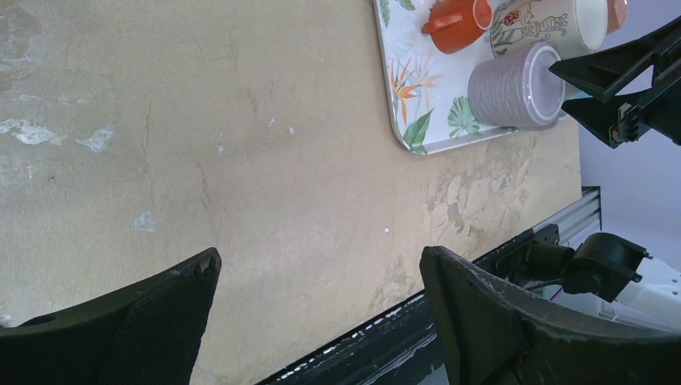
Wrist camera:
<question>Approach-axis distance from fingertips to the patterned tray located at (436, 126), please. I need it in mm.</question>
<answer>285 millimetres</answer>
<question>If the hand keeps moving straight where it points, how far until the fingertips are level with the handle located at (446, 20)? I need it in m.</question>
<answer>0.34 metres</answer>
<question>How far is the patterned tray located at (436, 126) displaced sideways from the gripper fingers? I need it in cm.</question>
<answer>13 centimetres to the right</answer>
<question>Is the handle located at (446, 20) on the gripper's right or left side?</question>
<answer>Right</answer>
